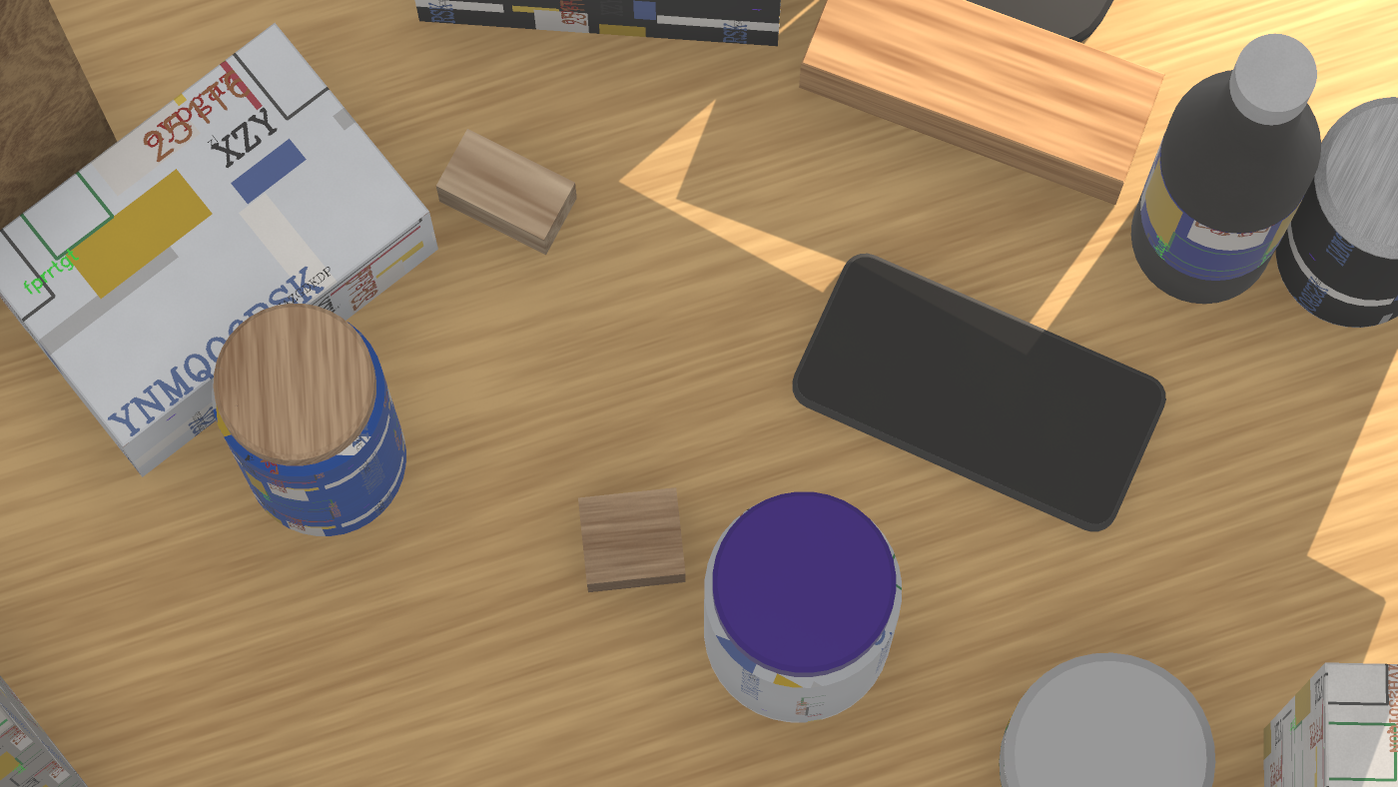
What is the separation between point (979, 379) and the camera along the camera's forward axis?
1.740 m

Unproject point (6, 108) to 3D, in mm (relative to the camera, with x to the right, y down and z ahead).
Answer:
(-268, -110, 1624)

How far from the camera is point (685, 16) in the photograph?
174.9 centimetres

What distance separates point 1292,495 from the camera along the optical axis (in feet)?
5.701

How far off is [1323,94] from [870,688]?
320mm

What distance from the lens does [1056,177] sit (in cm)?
175.8

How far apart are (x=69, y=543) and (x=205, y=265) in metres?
0.135

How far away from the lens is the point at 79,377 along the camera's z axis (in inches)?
66.34

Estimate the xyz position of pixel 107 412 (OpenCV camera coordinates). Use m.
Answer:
(-0.237, 0.008, 1.682)

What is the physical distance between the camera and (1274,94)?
5.037ft

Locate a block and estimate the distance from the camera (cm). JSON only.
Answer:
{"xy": [987, 86], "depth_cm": 174.0}

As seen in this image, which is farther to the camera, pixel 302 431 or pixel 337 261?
pixel 337 261

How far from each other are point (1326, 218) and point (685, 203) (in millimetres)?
280

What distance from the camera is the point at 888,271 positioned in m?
1.750

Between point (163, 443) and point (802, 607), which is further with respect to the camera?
point (163, 443)

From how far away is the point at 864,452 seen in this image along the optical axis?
174.2cm

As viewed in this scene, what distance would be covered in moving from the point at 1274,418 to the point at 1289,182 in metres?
0.164
